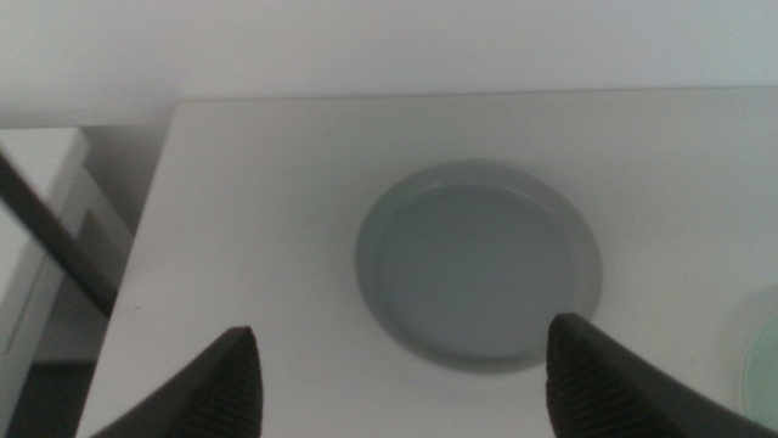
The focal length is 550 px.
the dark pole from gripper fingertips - 315 millimeters
